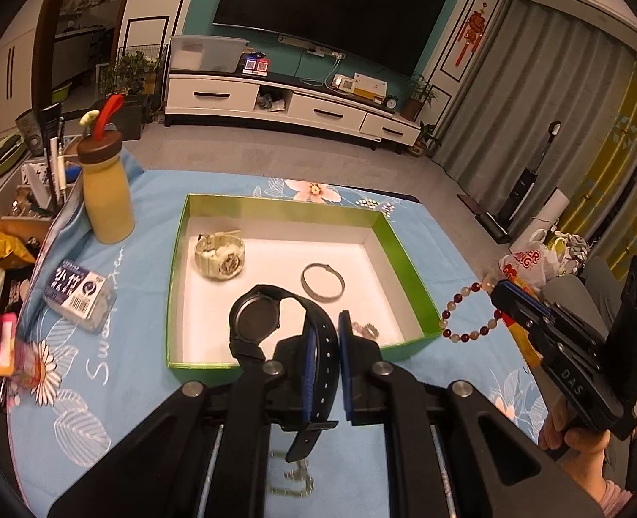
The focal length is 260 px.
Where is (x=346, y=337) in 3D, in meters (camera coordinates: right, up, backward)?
(0.011, -0.031, -0.098)

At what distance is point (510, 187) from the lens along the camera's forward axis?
1769 millimetres

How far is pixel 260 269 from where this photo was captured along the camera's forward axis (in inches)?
12.89

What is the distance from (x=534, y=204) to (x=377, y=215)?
2121mm

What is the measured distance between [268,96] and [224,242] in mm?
1627

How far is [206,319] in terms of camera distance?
258 mm

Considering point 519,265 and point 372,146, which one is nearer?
point 519,265

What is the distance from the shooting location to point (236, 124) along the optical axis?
5.147 ft

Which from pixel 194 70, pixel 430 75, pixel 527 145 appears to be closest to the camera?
pixel 194 70

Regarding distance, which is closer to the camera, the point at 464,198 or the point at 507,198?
the point at 507,198

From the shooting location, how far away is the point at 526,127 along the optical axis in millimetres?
1487

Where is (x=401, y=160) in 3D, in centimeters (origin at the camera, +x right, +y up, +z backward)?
(75.1, 88.8, -215.3)

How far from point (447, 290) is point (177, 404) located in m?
0.455

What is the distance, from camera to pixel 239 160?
132.7 centimetres

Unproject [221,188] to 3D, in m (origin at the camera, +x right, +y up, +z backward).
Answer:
(-0.165, 0.117, -0.405)

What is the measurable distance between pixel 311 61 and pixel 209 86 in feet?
2.694

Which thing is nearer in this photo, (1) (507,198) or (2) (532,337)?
(2) (532,337)

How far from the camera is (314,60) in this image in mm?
1554

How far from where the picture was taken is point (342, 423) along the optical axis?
228 millimetres

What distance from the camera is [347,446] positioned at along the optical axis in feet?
0.694

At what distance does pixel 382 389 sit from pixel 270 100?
1882mm

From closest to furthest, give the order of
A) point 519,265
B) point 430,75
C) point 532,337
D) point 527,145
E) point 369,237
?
point 532,337
point 369,237
point 519,265
point 527,145
point 430,75

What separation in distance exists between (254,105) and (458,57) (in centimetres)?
202.6
